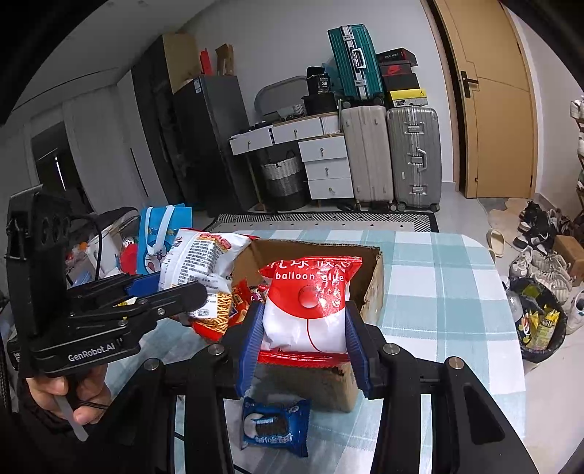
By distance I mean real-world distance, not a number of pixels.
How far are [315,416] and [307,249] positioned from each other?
228 millimetres

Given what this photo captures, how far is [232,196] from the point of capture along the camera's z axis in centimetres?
226.3

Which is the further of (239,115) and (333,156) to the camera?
(239,115)

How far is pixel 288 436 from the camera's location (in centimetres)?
17.5

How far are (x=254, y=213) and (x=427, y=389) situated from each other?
2.387m

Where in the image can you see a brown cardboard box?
[372, 277]

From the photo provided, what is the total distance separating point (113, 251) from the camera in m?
0.806

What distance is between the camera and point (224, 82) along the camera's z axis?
1.794m

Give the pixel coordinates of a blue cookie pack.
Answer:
(276, 427)

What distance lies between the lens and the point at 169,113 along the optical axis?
2.012 m

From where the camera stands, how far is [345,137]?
1.528 m

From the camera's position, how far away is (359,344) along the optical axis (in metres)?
0.082

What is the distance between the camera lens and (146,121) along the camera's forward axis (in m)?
2.144

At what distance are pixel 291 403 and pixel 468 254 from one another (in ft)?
1.406

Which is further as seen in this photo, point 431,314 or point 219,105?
point 219,105

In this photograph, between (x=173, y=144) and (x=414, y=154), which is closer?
(x=414, y=154)

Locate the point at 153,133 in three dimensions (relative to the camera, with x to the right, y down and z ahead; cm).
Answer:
(-203.6, -162.1, 222.7)

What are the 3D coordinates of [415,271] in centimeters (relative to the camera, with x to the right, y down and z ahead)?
(21.2, 3.7, 38.1)

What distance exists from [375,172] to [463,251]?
137.3 cm
